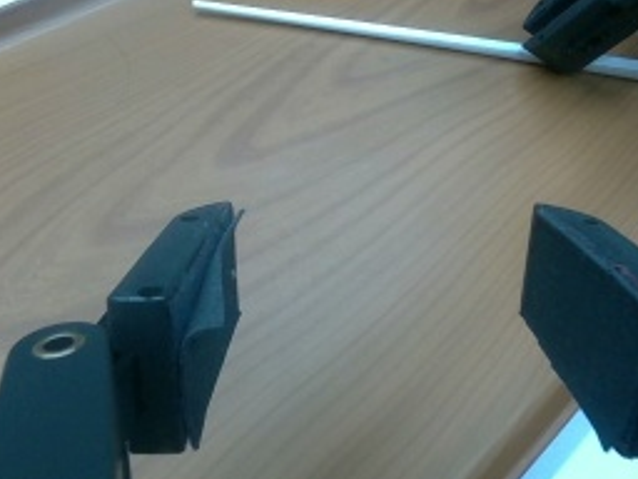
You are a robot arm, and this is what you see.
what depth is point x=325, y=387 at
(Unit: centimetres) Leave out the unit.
16.0
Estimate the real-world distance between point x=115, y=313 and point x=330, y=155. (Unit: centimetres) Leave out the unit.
14.2
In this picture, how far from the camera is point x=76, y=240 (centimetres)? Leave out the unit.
18.3
